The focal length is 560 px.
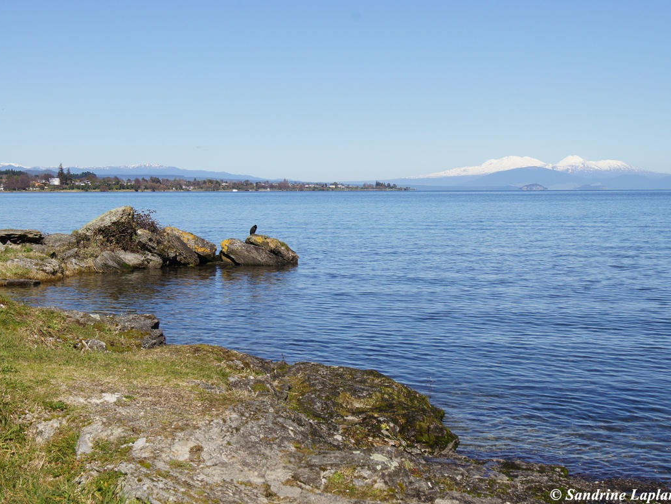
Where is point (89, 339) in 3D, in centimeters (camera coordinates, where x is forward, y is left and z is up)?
(1553, 696, -247)

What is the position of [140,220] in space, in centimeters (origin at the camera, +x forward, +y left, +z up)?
(4671, 1655, 268)

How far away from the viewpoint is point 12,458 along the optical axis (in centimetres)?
798

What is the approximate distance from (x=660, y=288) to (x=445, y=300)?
1444cm

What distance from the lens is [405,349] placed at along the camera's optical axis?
22.1 metres

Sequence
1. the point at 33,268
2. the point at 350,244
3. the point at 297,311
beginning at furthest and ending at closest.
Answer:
the point at 350,244 > the point at 33,268 > the point at 297,311

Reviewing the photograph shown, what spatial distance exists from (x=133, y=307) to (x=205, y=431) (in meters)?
21.2

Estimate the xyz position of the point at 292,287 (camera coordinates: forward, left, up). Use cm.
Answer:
(3723, 290, -240)

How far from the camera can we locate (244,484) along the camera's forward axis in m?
8.10

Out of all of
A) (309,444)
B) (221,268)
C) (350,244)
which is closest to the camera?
(309,444)

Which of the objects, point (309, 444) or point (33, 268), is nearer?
point (309, 444)

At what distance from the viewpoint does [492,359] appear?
69.1 feet

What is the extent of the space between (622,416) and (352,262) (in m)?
34.5

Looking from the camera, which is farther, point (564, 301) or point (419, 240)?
point (419, 240)

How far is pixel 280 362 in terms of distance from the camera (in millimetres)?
16685

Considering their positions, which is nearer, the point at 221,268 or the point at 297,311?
the point at 297,311

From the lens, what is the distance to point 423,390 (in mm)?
17691

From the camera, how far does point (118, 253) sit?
42233mm

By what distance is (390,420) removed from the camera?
1309cm

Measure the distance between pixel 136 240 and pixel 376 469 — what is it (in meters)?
40.3

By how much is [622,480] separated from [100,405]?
10.2 metres

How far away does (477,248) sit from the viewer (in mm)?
60389

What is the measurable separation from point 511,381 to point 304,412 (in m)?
8.78
